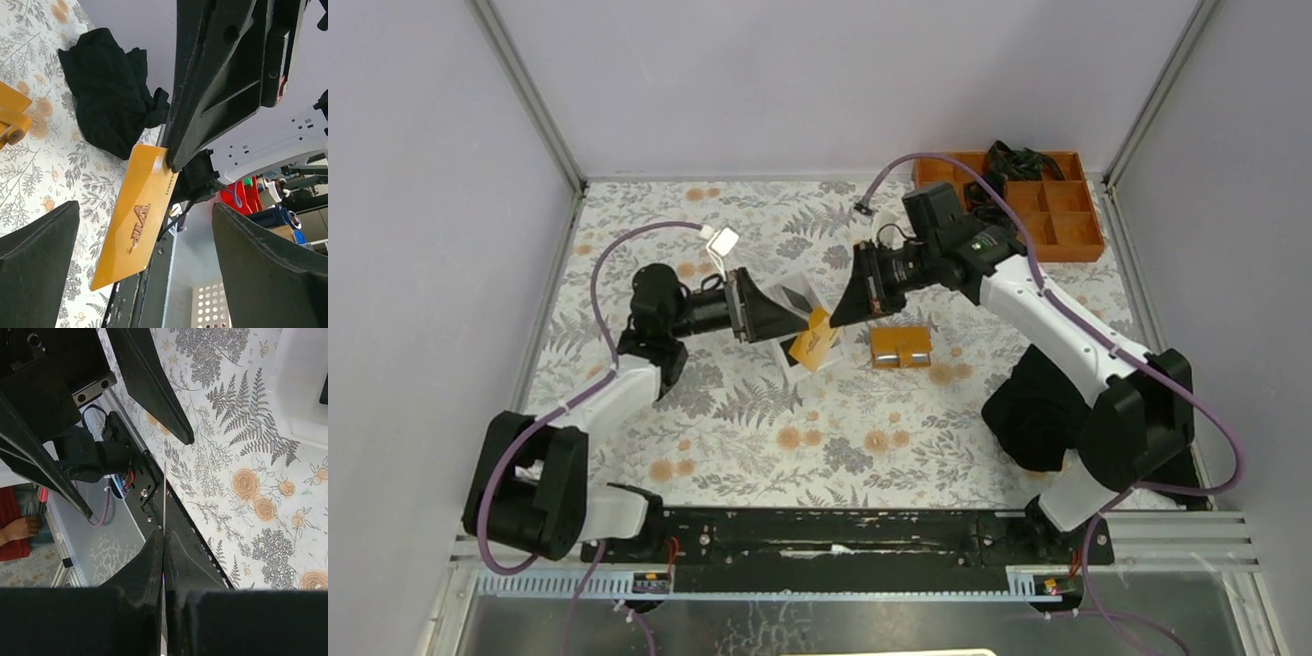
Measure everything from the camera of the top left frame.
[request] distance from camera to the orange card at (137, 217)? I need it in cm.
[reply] 16.8 cm
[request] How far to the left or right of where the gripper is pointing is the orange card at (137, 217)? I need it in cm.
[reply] Left: 0.5 cm
